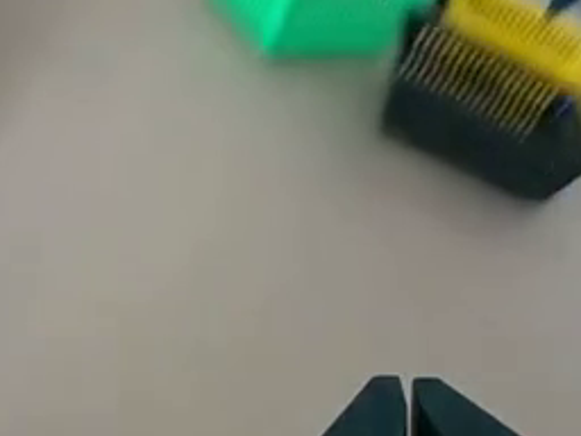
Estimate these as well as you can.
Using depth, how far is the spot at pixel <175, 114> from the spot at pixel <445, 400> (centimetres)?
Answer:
Around 35.8 cm.
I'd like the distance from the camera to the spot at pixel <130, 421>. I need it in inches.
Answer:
Around 11.3 in.
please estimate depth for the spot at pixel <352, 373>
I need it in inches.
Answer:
Around 13.6 in.
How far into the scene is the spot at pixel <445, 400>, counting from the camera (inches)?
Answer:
Around 3.7 in.
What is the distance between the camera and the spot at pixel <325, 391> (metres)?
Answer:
Around 0.333 m.
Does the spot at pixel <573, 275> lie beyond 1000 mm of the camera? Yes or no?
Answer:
No.
